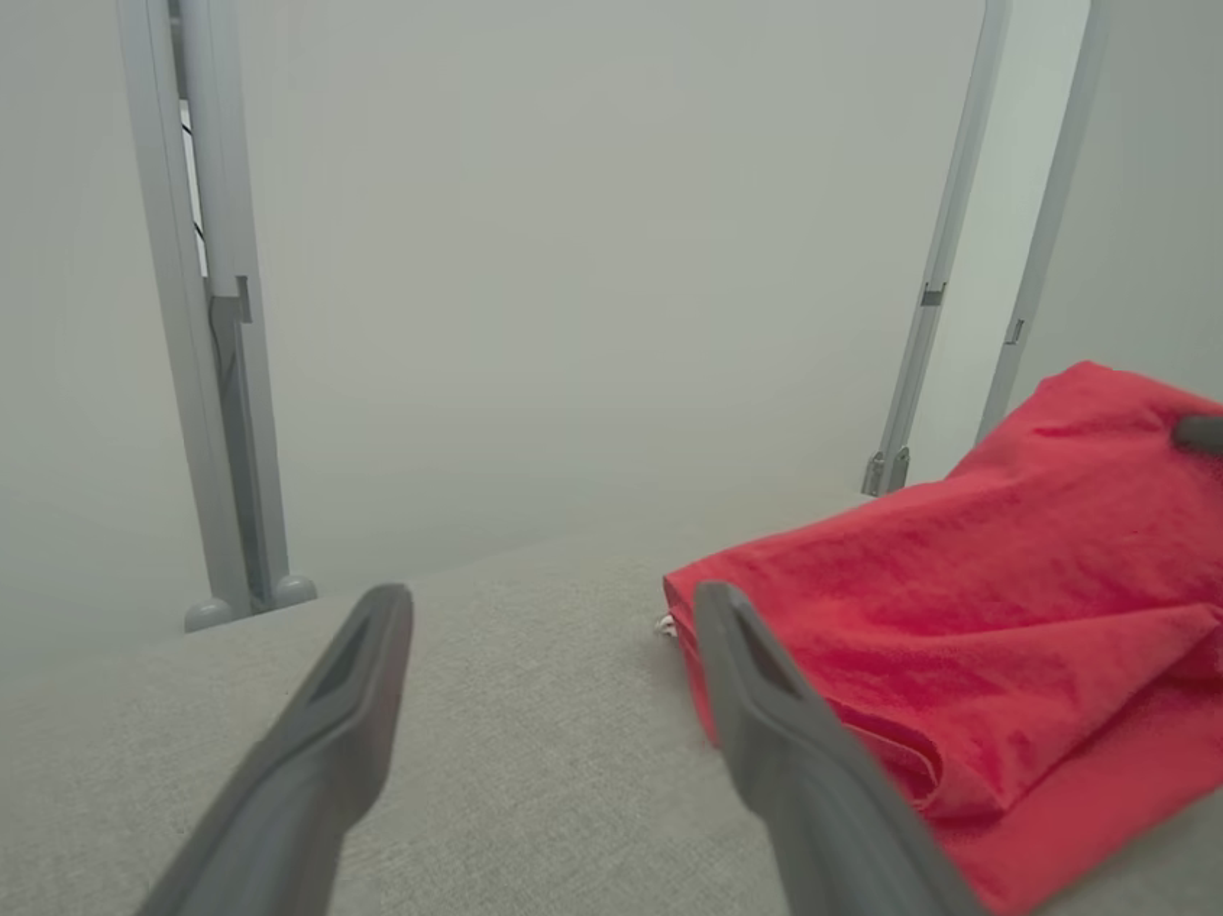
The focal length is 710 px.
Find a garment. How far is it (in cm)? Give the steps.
Location: (1077, 617)
Endpoints: (953, 471), (1175, 810)
Apparent span = sqrt((1175 - 953)^2 + (810 - 471)^2) = 405 px
Real span ≈ 13.2 cm
Distance from the camera = focal length * real span / apparent span = 710 * 13.2 / 405 = 23.1 cm
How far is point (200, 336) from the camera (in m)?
0.529
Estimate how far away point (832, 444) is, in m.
1.059
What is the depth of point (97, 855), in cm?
20.3
